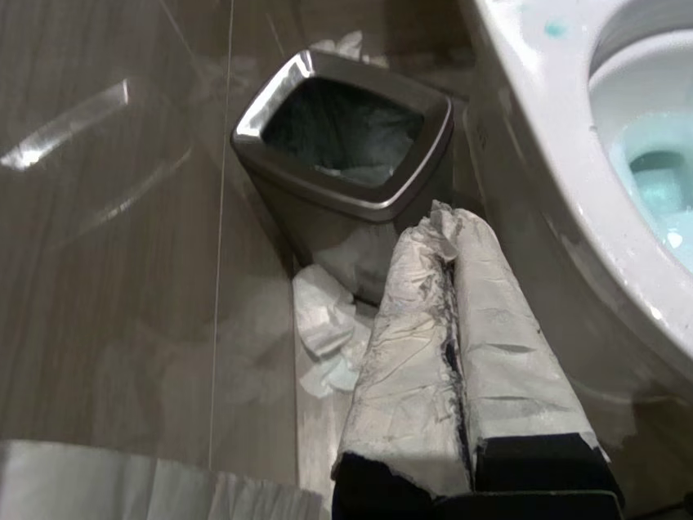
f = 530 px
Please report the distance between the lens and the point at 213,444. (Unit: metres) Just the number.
0.466
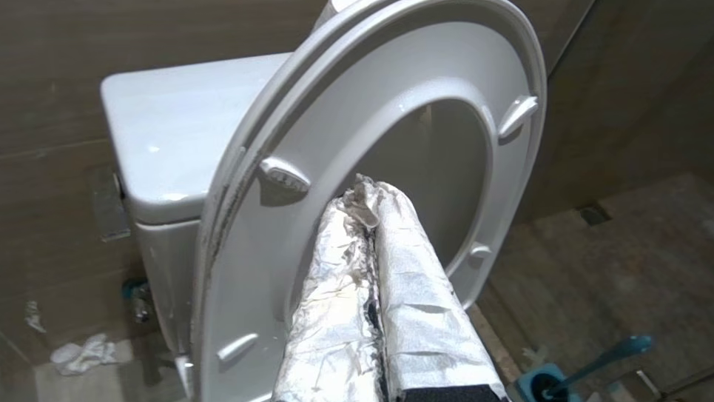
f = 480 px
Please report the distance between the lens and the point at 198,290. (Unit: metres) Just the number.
0.416
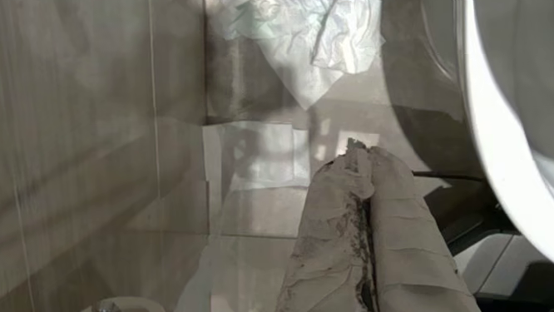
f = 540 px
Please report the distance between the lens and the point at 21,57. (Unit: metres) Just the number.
0.355
